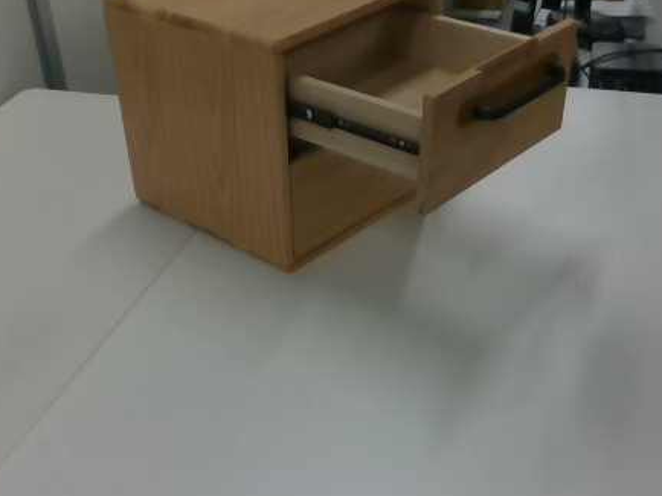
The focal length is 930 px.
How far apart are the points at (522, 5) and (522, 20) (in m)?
0.016
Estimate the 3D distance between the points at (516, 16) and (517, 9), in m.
0.007
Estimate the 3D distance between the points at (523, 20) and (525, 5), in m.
0.016
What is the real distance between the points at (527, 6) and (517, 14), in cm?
1.3
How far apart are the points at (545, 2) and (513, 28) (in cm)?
9.8
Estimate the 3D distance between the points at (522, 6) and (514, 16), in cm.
1.2
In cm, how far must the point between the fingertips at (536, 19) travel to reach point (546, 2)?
4.4
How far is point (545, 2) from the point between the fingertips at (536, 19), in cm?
4.5
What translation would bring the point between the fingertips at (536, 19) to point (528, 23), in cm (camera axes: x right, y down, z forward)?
-2.0, 1.9, -4.3
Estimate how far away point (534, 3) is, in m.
0.973
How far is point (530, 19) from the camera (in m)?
0.984
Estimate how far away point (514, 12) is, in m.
0.983
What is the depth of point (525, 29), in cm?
99.0
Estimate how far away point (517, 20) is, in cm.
98.7
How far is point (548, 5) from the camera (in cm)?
105.9
